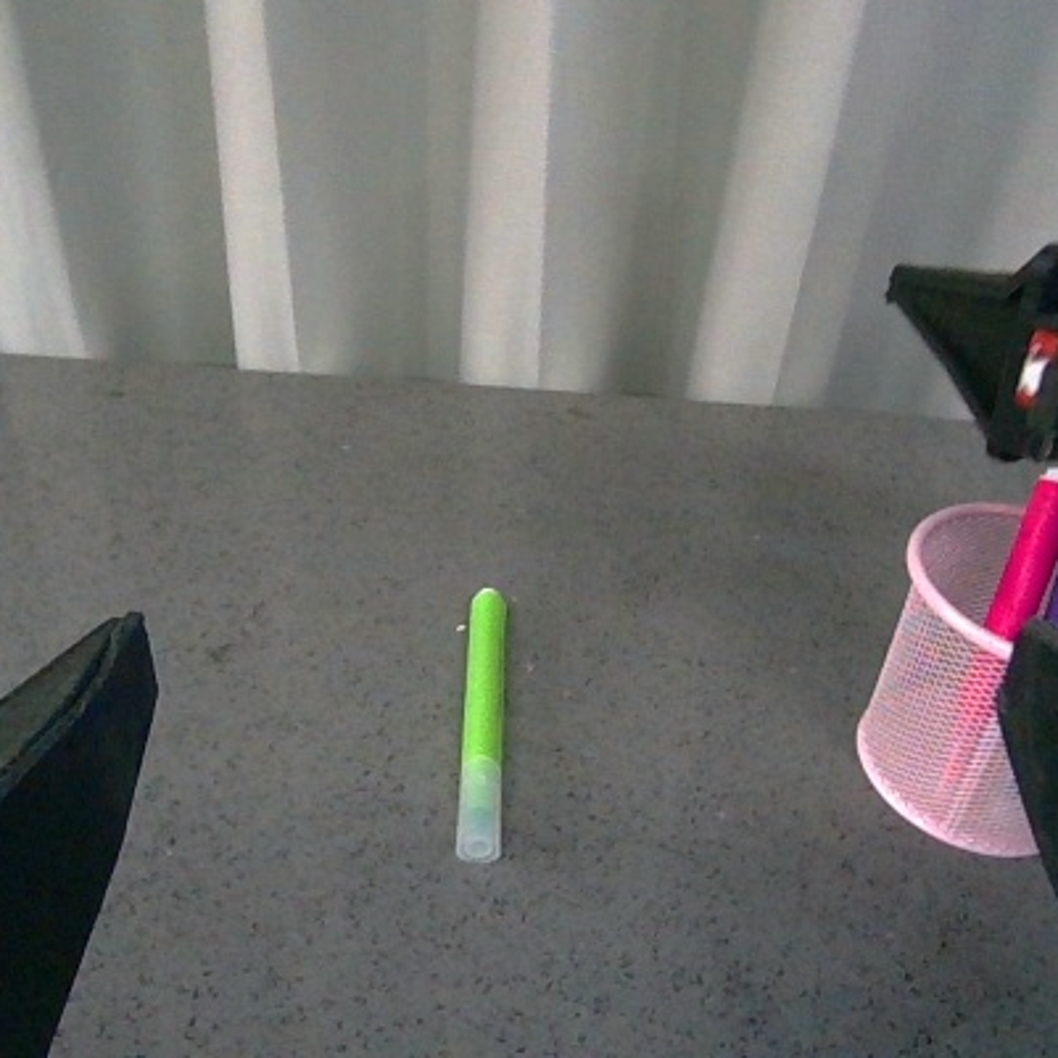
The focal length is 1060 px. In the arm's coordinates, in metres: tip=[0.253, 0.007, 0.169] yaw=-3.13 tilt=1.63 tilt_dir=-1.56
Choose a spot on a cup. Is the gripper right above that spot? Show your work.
Cup: pixel (961, 703)
Where the gripper would land: below the image
Gap right in the image: about 0.166 m
Gap up in the image: about 0.200 m
Image right, in the arm's axes = (cos(yaw), sin(yaw)) = (cos(-3.13), sin(-3.13)) = (-1.000, -0.012)
Image up, in the arm's axes = (-sin(yaw), cos(yaw)) = (0.012, -1.000)
Move = gap right * image right + gap up * image up = 0.166 * (-1.000, -0.012) + 0.200 * (0.012, -1.000) = (-0.164, -0.202) m
New position = tip + move = (0.253, 0.007) + (-0.164, -0.202) = (0.089, -0.195) m
Distance to move = sqrt((-0.164)^2 + (-0.202)^2) = 0.260 m
Lined up (within 0.02 m)? 0.260 >= 0.02, so no
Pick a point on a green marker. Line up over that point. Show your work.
Green marker: pixel (484, 718)
Where the gripper would land: below the image
Gap right in the image: about 0.005 m
Gap up in the image: about 0.244 m
Image right, in the arm's axes = (cos(yaw), sin(yaw)) = (cos(-3.13), sin(-3.13)) = (-1.000, -0.012)
Image up, in the arm's axes = (-sin(yaw), cos(yaw)) = (0.012, -1.000)
Move = gap right * image right + gap up * image up = 0.005 * (-1.000, -0.012) + 0.244 * (0.012, -1.000) = (-0.002, -0.244) m
New position = tip + move = (0.253, 0.007) + (-0.002, -0.244) = (0.251, -0.237) m
Distance to move = sqrt((-0.002)^2 + (-0.244)^2) = 0.244 m
Lined up to begin with (within 0.02 m)? 0.244 >= 0.02, so no
